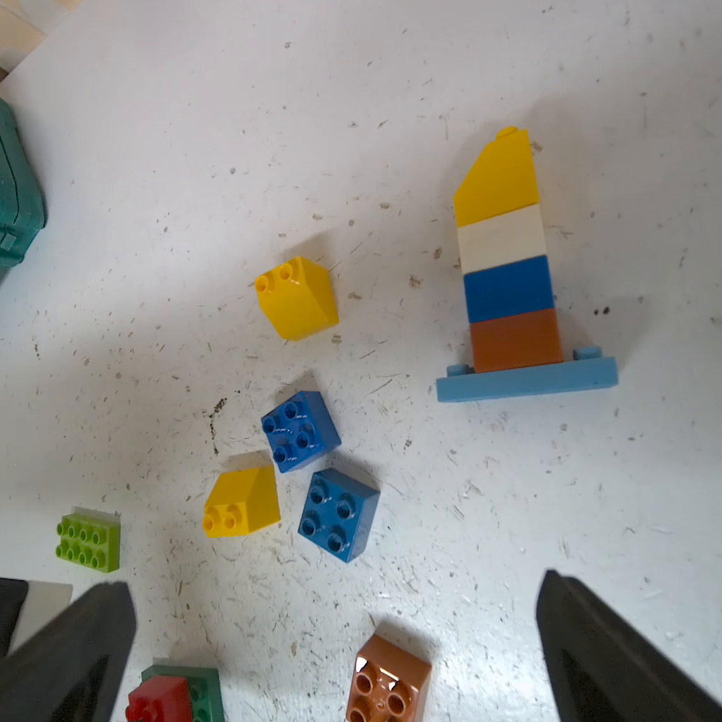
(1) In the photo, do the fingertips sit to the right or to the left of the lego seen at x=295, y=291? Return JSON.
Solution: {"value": "right"}
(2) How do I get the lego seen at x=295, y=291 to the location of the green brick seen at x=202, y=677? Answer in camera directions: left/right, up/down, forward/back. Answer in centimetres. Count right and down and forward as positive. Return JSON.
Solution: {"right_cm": -6.0, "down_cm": 21.5, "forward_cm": 3.7}
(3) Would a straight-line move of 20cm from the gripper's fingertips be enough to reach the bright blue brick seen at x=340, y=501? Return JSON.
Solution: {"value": true}
